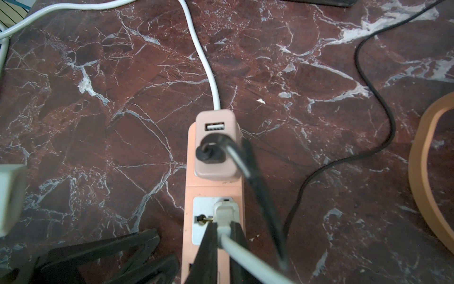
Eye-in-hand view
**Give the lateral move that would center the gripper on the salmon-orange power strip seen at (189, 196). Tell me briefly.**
Roughly 3.0 centimeters to the left.

